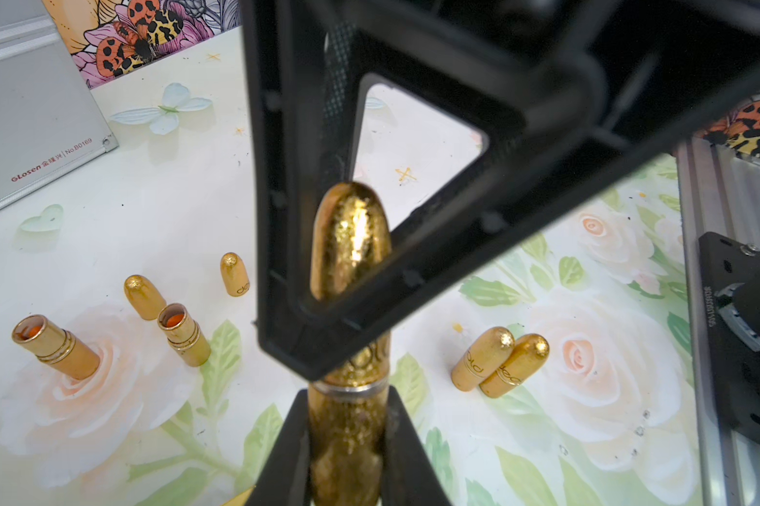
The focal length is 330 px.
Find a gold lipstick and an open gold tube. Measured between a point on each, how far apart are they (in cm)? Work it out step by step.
Gold lipstick: pixel (346, 425), depth ≈ 7.8 cm
Open gold tube: pixel (54, 347), depth ≈ 20.2 cm
Difference across the image ≈ 18.3 cm
Depth difference = 20.2 − 7.8 = 12.4 cm
Total distance = √(difference across the image² + depth difference²) = √(18.3² + 12.4²) = 22.1 cm
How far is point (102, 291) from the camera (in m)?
0.273
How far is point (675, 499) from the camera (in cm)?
21.1
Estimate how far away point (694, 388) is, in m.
0.256
